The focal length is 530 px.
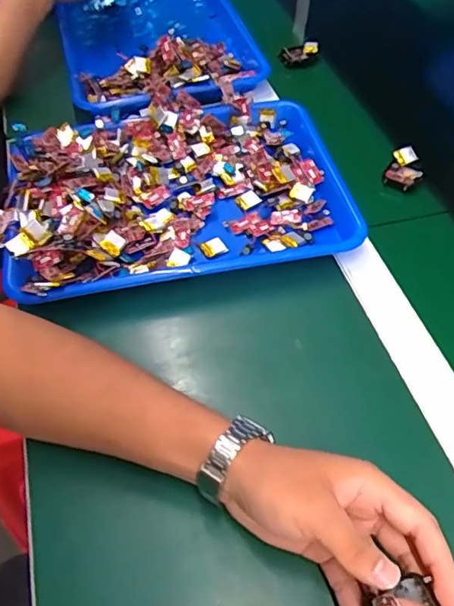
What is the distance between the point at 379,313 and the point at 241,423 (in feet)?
0.633

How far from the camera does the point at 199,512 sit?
36.3cm

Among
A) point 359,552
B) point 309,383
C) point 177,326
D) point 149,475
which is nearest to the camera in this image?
point 359,552

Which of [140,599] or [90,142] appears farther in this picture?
[90,142]

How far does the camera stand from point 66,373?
14.04 inches

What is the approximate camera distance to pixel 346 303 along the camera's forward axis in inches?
18.58

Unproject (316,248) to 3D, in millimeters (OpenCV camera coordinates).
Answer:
(81, -50, 484)

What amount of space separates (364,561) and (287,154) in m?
0.419

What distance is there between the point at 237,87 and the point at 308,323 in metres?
0.353

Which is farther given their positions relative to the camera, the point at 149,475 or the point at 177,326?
the point at 177,326

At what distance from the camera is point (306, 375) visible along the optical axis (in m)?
0.430

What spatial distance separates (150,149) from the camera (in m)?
0.587

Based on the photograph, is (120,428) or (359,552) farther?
(120,428)

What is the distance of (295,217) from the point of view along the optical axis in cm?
52.8

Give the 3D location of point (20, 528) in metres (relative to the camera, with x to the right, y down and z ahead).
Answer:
(-0.321, 0.350, 0.814)

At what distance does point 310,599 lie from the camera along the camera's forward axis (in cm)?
32.8

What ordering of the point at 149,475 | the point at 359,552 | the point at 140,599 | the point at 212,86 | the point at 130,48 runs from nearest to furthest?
the point at 359,552
the point at 140,599
the point at 149,475
the point at 212,86
the point at 130,48

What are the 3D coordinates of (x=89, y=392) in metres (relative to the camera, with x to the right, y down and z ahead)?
(-0.092, 0.060, 0.354)

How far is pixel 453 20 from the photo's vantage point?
799 mm

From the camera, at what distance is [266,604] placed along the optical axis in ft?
1.085

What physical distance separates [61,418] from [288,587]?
18.4 centimetres

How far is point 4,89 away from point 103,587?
0.674 m

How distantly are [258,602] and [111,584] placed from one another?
95 millimetres
